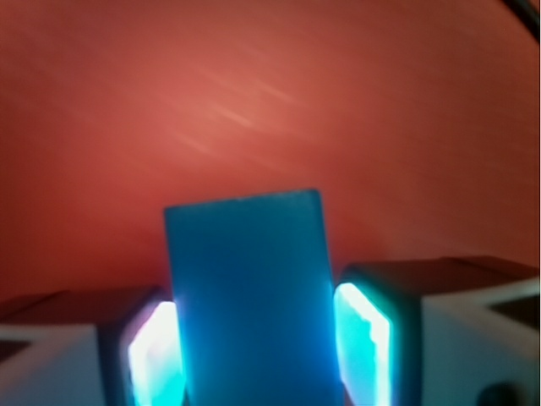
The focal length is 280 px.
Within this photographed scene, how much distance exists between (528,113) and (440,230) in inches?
2.58

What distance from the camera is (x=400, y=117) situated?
9.8 cm

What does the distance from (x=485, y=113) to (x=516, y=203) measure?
38 mm

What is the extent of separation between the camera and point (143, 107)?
0.293ft

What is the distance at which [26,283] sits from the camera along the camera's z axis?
87 mm

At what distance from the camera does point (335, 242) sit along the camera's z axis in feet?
0.317

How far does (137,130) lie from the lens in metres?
0.090

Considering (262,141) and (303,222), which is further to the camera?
(262,141)

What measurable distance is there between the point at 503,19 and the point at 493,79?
0.102ft

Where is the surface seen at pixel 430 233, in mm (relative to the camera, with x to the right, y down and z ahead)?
(65, 10, 101)

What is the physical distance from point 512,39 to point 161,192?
0.155m

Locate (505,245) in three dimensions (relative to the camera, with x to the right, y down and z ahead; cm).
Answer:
(10.0, 1.5, 10.4)

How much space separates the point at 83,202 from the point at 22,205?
2.1cm

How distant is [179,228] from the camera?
0.231 ft

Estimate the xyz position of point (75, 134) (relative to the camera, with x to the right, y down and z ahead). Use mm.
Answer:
(-59, -24, 88)

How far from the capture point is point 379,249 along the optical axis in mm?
99

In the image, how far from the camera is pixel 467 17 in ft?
0.325

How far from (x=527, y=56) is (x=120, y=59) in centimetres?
16.3

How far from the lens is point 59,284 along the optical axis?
8.8 centimetres
